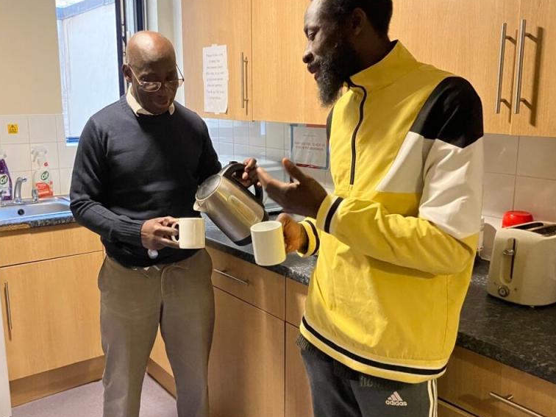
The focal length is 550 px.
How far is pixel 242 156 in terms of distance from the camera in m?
2.77

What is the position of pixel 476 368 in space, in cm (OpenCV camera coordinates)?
(45, 37, 127)

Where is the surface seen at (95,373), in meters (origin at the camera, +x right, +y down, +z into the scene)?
(-0.92, 0.83, 2.75)

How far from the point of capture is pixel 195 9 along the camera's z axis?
234cm

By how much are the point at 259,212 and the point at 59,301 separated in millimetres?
1458

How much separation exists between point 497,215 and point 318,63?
92 cm

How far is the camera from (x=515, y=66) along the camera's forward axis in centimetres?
130

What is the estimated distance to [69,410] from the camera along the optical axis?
2474 millimetres

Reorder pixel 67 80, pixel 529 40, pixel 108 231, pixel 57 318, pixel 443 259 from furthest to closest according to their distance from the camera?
pixel 67 80 > pixel 57 318 > pixel 108 231 > pixel 529 40 > pixel 443 259

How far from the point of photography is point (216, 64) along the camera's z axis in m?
2.26

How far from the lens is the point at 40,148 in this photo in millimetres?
2895

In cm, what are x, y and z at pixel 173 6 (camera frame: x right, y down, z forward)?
(-60, -115, 313)

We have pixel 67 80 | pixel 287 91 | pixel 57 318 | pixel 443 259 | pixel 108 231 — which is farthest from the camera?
pixel 67 80

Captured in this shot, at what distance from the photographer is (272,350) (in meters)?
1.87

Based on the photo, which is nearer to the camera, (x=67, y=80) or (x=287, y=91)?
(x=287, y=91)

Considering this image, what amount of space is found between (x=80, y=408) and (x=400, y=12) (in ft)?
7.04

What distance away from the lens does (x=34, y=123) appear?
2.86m

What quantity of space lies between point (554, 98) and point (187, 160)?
42.9 inches

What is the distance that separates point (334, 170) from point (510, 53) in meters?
0.50

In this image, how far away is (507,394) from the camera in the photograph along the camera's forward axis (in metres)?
1.21

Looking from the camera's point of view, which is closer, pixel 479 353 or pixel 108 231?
pixel 479 353

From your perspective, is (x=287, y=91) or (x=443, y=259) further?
(x=287, y=91)

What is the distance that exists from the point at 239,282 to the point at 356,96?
3.14 feet
